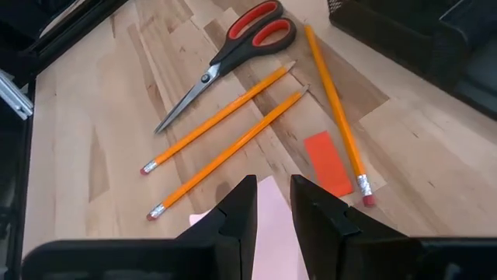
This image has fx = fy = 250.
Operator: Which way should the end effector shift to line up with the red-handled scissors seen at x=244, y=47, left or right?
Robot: Left.
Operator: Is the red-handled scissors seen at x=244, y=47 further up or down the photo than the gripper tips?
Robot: Up.
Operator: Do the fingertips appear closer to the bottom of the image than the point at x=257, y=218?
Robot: No.
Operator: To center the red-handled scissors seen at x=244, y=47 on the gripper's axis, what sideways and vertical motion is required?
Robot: Left 2 centimeters, then up 5 centimeters.
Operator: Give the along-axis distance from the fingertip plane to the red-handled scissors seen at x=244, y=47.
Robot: About 19 centimeters.
